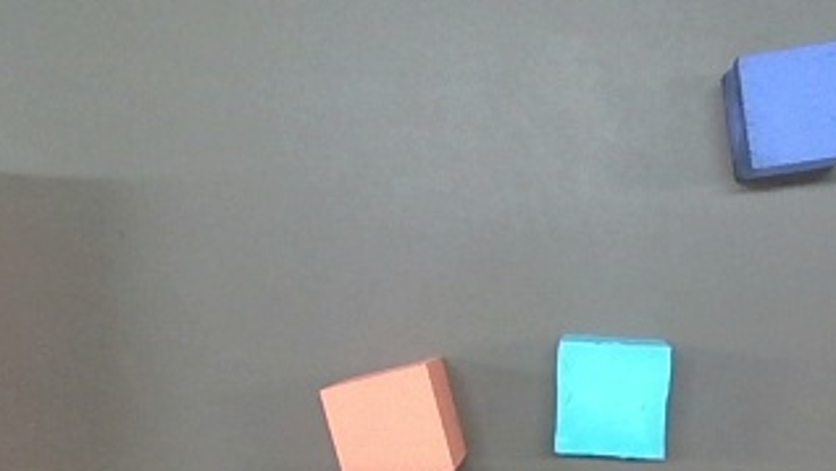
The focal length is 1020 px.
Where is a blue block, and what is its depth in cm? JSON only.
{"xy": [613, 380], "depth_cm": 54.0}
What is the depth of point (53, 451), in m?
0.612
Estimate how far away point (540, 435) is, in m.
0.604
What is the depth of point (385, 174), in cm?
59.0
